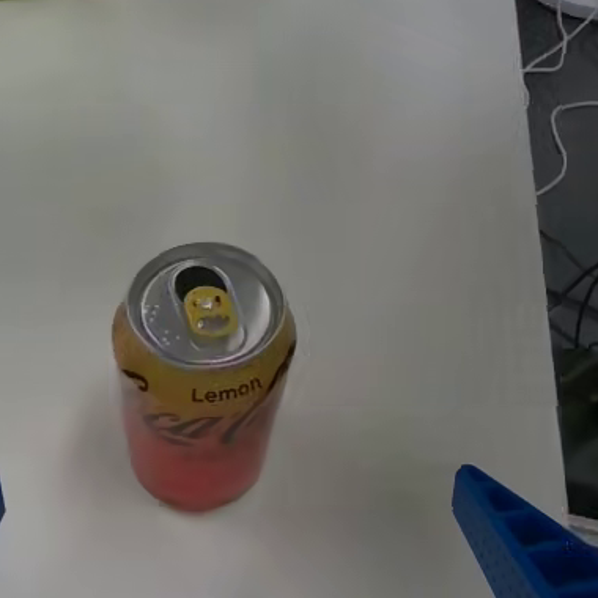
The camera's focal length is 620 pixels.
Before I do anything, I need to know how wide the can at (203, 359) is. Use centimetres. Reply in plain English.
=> The width of the can at (203, 359) is 6.0 cm.
